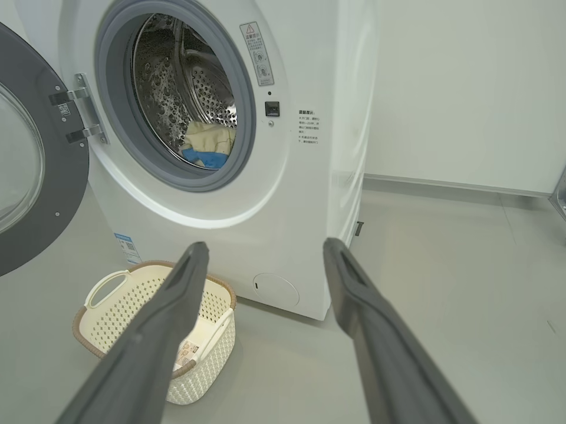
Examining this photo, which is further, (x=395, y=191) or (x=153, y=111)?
(x=395, y=191)

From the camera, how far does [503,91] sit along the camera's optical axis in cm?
85.6

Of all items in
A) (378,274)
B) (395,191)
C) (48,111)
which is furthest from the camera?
(395,191)

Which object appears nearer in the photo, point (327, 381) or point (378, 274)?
point (327, 381)

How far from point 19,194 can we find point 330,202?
540 millimetres

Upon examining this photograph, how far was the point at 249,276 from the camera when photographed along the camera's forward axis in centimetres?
63.9

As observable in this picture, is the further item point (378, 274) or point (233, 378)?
point (378, 274)

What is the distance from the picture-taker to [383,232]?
94.0 centimetres

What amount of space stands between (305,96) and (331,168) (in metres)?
0.106

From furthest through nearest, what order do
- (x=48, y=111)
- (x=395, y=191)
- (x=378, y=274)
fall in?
(x=395, y=191) → (x=378, y=274) → (x=48, y=111)

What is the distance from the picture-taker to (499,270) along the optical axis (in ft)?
2.579

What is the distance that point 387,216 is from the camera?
101.3cm

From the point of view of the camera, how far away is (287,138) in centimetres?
43.3

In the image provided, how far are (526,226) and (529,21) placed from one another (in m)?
0.580

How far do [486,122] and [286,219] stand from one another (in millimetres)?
789

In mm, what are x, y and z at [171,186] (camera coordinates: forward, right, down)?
(607, -237, -55)

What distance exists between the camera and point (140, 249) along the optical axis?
0.764 m

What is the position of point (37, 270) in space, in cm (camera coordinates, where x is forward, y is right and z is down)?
(87.9, -78.3, 18.6)

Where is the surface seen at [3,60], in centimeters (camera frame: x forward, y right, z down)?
(41.5, -43.7, -23.8)

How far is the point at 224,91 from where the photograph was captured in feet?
2.436

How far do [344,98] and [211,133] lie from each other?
33.3 cm

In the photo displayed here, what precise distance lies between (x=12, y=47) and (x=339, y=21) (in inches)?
19.78

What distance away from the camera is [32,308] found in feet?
2.453
